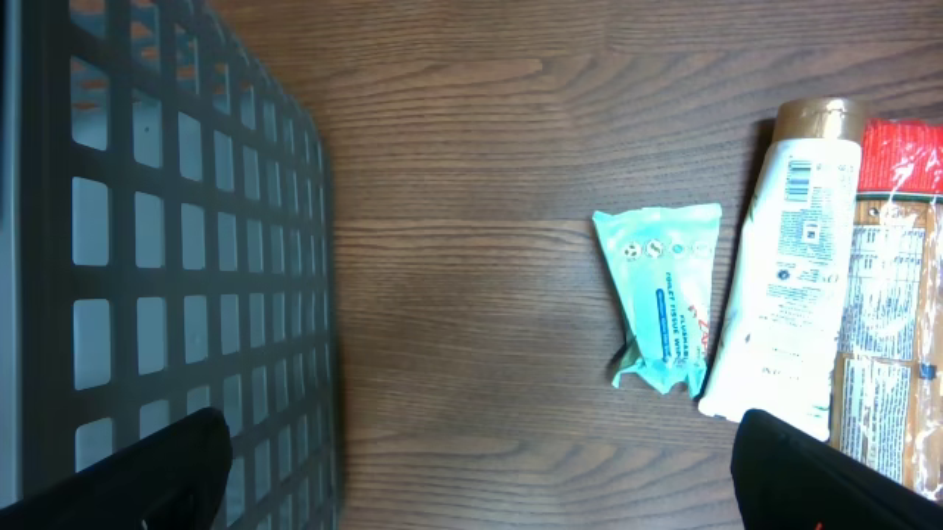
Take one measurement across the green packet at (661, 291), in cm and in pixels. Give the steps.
Real size ~ 12.1 cm
Endpoints: (656, 209), (668, 391)
Apparent size = sqrt((668 - 656)**2 + (391 - 209)**2) = 182 px
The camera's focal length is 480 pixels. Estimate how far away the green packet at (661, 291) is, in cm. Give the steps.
Distance = focal length * real size / apparent size = 480 * 12.1 / 182 = 31.9 cm
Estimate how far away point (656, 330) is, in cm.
30.6
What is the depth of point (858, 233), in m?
0.293
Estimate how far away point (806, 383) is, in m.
0.300
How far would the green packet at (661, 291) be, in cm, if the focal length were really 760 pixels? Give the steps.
Distance = focal length * real size / apparent size = 760 * 12.1 / 182 = 50.5 cm
